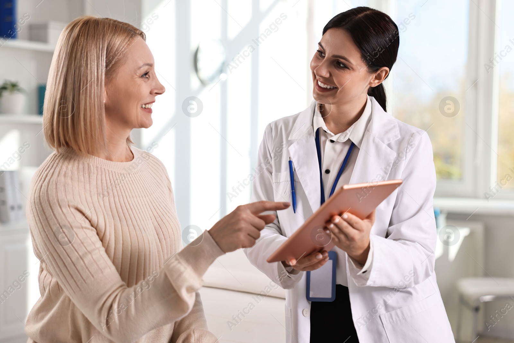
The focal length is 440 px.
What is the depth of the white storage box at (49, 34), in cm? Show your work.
Edge pixels: (29, 24), (61, 31)
Actual size ≈ 22.2 cm
Size in pixels = √((61 - 29)² + (31 - 24)²) = 33 px
Depth = focal length × actual size / size in pixels = 440 × 22.2 / 33 = 296.0 cm
